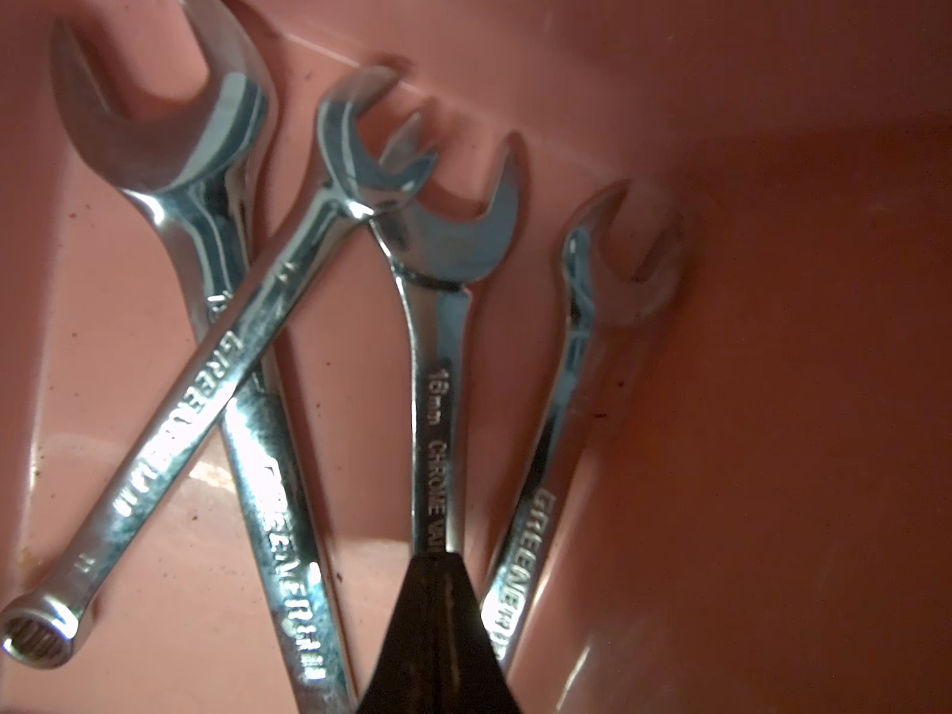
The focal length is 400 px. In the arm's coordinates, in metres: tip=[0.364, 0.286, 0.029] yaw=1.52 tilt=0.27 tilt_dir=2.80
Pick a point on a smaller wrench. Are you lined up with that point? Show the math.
Smaller wrench: pixel (607, 301)
Spot straight below the gripper: (430, 537)
Offset right in the image ≈ 0.041 m
Offset up in the image ≈ 0.060 m
Image right, in the arm's axes = (cos(yaw), sin(yaw)) = (cos(1.52), sin(1.52)) = (0.051, 0.999)
Image up, in the arm's axes = (-sin(yaw), cos(yaw)) = (-0.999, 0.051)
Move = offset right × image right + offset up × image up = 0.041 × (0.051, 0.999) + 0.060 × (-0.999, 0.051) = (-0.058, 0.044) m
Goal = tip + move = (0.364, 0.286) + (-0.058, 0.044) = (0.306, 0.330) m
Length of the move = √((-0.058)² + 0.044²) = 0.073 m
Lined up (within 0.02 m)? 0.073 ≥ 0.02, so no
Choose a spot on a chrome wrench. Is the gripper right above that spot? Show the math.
Chrome wrench: pixel (350, 189)
Spot straight below the gripper: (430, 537)
Offset right in the image ≈ -0.017 m
Offset up in the image ≈ 0.082 m
Image right, in the arm's axes = (cos(yaw), sin(yaw)) = (cos(1.52), sin(1.52)) = (0.051, 0.999)
Image up, in the arm's axes = (-sin(yaw), cos(yaw)) = (-0.999, 0.051)
Move = offset right × image right + offset up × image up = -0.017 × (0.051, 0.999) + 0.082 × (-0.999, 0.051) = (-0.083, -0.013) m
Goal = tip + move = (0.364, 0.286) + (-0.083, -0.013) = (0.281, 0.273) m
Length of the move = √((-0.083)² + (-0.013)²) = 0.084 m
Lined up (within 0.02 m)? 0.084 ≥ 0.02, so no
